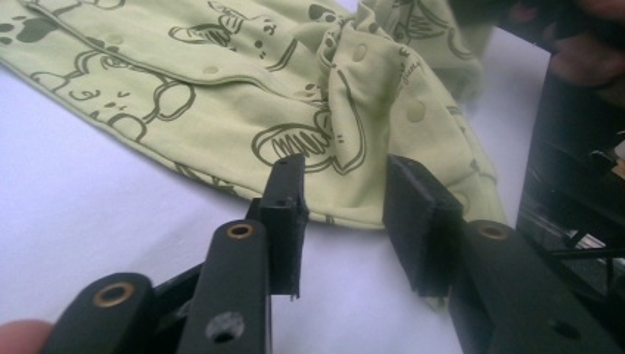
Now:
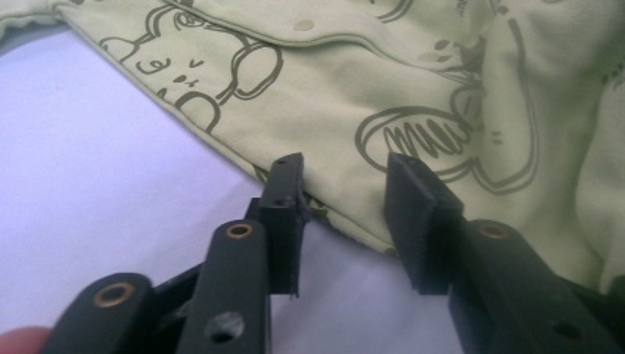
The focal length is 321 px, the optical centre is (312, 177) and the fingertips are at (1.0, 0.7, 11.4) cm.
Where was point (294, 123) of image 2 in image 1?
[205, 136]
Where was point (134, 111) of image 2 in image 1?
[67, 128]
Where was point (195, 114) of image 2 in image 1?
[125, 129]
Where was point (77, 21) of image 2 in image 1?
[6, 57]
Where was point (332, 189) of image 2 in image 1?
[235, 177]
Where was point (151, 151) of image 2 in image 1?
[84, 158]
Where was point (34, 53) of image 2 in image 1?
out of view
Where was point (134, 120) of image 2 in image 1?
[68, 135]
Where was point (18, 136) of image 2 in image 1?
out of view
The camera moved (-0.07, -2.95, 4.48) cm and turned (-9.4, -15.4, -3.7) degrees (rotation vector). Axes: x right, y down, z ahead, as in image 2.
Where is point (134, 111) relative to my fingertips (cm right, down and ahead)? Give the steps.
Same point in image 1: (67, 128)
Lens distortion: small
With the camera's turn undone = (67, 128) rotated by (9.4, 15.4, 3.7) degrees = (181, 72)
Shift in x = 181 − 134 = 47 px
Pixels from centre = 181 − 312 = -131 px
Depth = (focal length × move right − pixels from centre × move ahead) ÷ shift = (321 × (-0.07) − (-131) × 4.48) ÷ 47 = (-22.47 − (-586.88)) ÷ 47 = 564.41 ÷ 47 = 12.0 cm
Right of the camera = (x − centre x) × depth ÷ focal length = (134 − 312) × 12.0 ÷ 321 = -6.7 cm
Down from the camera = (y − centre y) × depth ÷ focal length = (111 − 177) × 12.0 ÷ 321 = -2.5 cm
From the fingertips = (right, down, depth) − fingertips = (-6.7, -2.5, 12.0) − (1.0, 0.7, 11.4) = (-7.7, -3.2, 0.6) cm
Between the fingers? no
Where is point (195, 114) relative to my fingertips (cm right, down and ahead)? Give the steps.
Same point in image 1: (125, 129)
Lens distortion: small
With the camera's turn undone = (125, 129) rotated by (9.4, 15.4, 3.7) degrees = (227, 73)
Shift in y = 73 − 114 = -41 px
Pixels from centre = 73 − 177 = -104 px
Depth = (focal length × move down − pixels from centre × move ahead) ÷ shift = (321 × (-2.95) − (-104) × 4.48) ÷ (-41) = (-946.95 − (-465.92)) ÷ (-41) = -481.03 ÷ (-41) = 11.7 cm
Right of the camera = (x − centre x) × depth ÷ focal length = (195 − 312) × 11.7 ÷ 321 = -4.3 cm
Down from the camera = (y − centre y) × depth ÷ focal length = (114 − 177) × 11.7 ÷ 321 = -2.3 cm
From the fingertips = (right, down, depth) − fingertips = (-4.3, -2.3, 11.7) − (1.0, 0.7, 11.4) = (-5.3, -3.0, 0.3) cm
Between the fingers? no
